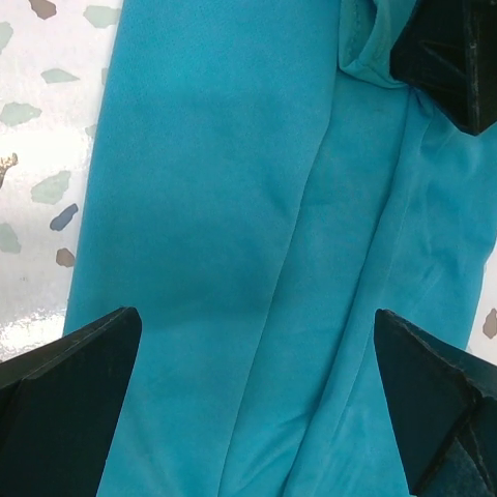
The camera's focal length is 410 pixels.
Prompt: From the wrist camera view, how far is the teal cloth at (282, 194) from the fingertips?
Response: Around 86 mm to the teal cloth at (282, 194).

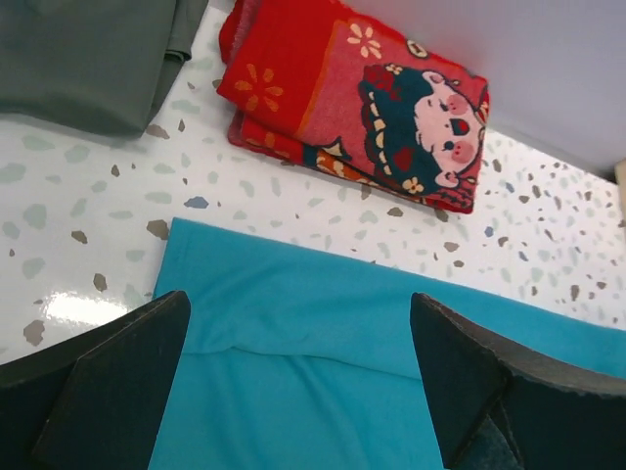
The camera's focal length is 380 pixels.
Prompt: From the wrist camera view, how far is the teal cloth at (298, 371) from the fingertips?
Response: Around 189 mm to the teal cloth at (298, 371).

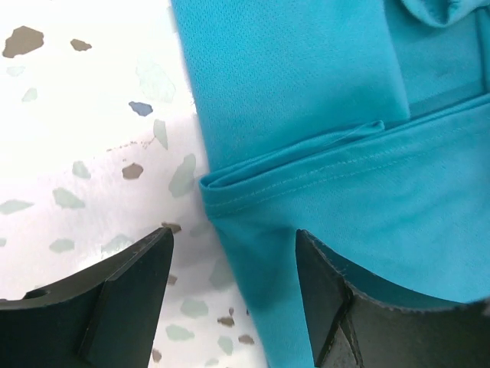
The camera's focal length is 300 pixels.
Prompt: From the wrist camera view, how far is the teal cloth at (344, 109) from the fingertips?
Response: Around 86 mm to the teal cloth at (344, 109).

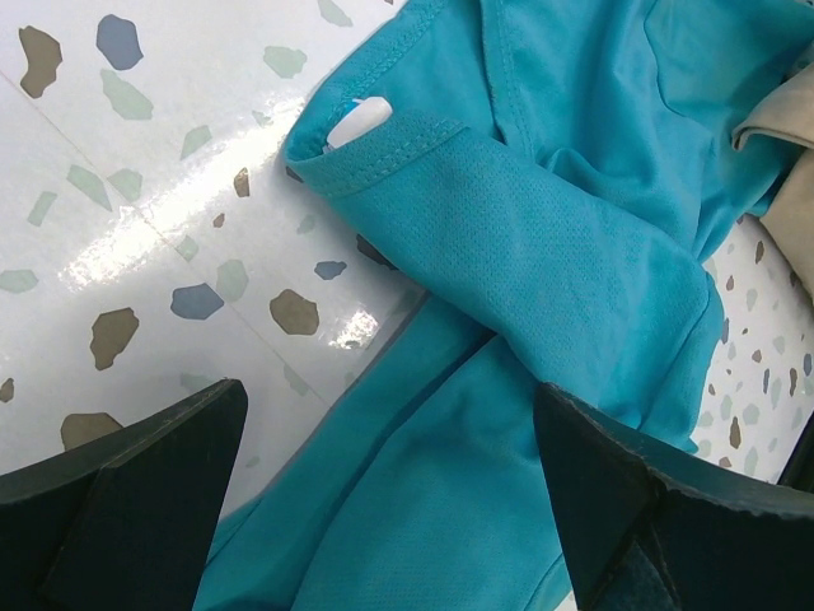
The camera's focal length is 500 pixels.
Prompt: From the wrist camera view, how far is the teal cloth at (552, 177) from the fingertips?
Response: Around 90 mm to the teal cloth at (552, 177).

